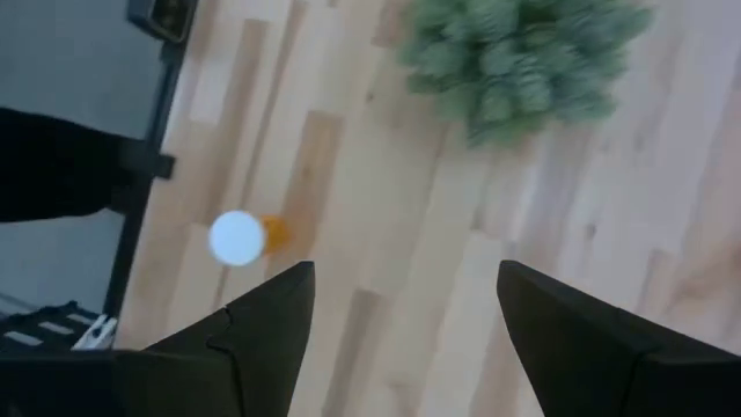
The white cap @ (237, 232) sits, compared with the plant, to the left in the photo.
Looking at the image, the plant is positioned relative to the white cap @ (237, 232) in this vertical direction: up.
